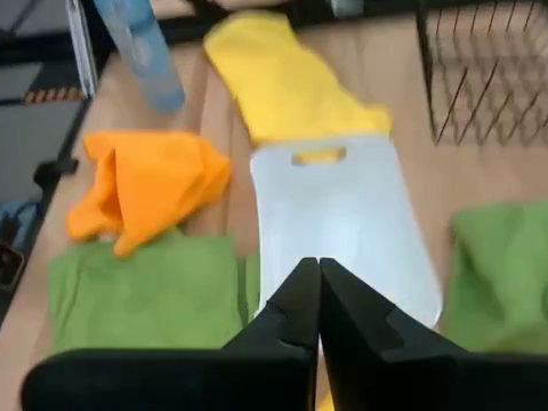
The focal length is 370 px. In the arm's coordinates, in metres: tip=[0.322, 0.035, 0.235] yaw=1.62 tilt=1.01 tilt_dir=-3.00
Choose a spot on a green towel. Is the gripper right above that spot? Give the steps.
Green towel: at (163, 298)
Spot straight below the gripper: (345, 404)
Gap right in the picture ≈ -0.161 m
Gap up in the picture ≈ 0.089 m
Picture right, in the arm's axes = (cos(yaw), sin(yaw)) = (cos(1.62), sin(1.62)) = (-0.049, 0.999)
Picture up, in the arm's axes = (-sin(yaw), cos(yaw)) = (-0.999, -0.049)
Move = gap right * picture right + gap up * picture up = -0.161 * (-0.049, 0.999) + 0.089 * (-0.999, -0.049) = (-0.081, -0.165) m
Goal = tip + move = (0.322, 0.035) + (-0.081, -0.165) = (0.241, -0.130) m
Distance to move = sqrt((-0.081)^2 + (-0.165)^2) = 0.184 m
Lined up (within 0.02 m)? 0.184 >= 0.02, so no
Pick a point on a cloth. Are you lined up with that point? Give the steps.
Cloth: at (163, 172)
Spot straight below the gripper: (345, 404)
Gap right in the picture ≈ -0.159 m
Gap up in the picture ≈ 0.197 m
Picture right, in the arm's axes = (cos(yaw), sin(yaw)) = (cos(1.62), sin(1.62)) = (-0.049, 0.999)
Picture up, in the arm's axes = (-sin(yaw), cos(yaw)) = (-0.999, -0.049)
Move = gap right * picture right + gap up * picture up = -0.159 * (-0.049, 0.999) + 0.197 * (-0.999, -0.049) = (-0.189, -0.168) m
Goal = tip + move = (0.322, 0.035) + (-0.189, -0.168) = (0.133, -0.133) m
Distance to move = sqrt((-0.189)^2 + (-0.168)^2) = 0.253 m
Lined up (within 0.02 m)? 0.253 >= 0.02, so no
